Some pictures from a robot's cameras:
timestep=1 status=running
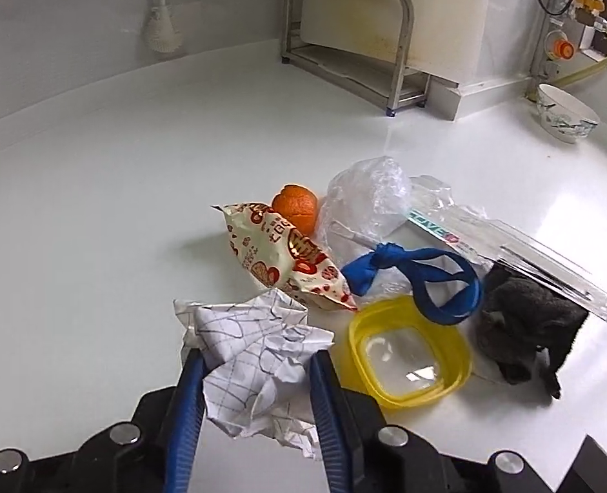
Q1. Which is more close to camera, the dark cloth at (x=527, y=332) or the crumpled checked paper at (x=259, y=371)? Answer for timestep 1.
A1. the crumpled checked paper

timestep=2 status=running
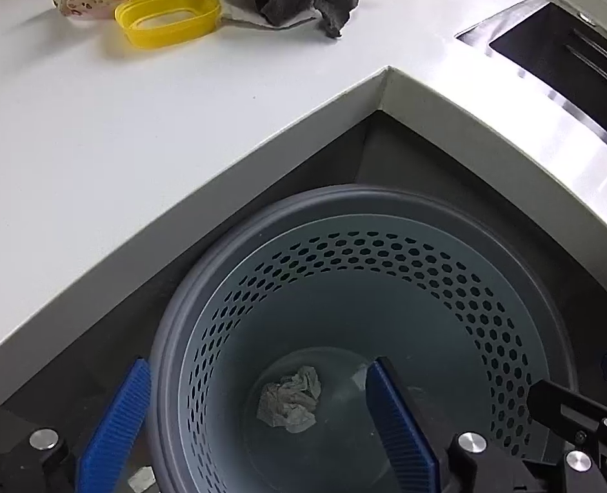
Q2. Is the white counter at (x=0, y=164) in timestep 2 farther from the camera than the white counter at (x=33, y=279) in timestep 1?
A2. no

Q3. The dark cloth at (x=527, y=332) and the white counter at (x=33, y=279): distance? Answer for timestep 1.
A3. 0.339 metres

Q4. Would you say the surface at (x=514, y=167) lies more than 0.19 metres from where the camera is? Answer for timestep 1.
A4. yes

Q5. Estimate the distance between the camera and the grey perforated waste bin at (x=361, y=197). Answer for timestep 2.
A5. 0.252 metres

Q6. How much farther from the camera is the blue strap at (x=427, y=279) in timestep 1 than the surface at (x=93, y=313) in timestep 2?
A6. 0.086 metres

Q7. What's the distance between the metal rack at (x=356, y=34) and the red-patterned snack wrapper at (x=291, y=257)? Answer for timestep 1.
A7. 0.364 metres

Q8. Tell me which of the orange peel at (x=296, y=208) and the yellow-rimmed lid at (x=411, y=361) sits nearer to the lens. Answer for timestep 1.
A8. the yellow-rimmed lid

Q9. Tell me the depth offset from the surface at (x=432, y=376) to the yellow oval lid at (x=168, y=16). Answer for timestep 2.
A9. -0.112 metres

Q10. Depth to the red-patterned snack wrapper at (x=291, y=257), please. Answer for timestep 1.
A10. 0.236 metres

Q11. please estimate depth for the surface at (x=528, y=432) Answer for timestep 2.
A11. 0.220 metres

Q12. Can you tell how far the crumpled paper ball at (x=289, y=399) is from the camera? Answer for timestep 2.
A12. 0.396 metres

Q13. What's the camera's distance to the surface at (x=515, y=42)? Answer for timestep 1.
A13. 0.522 metres

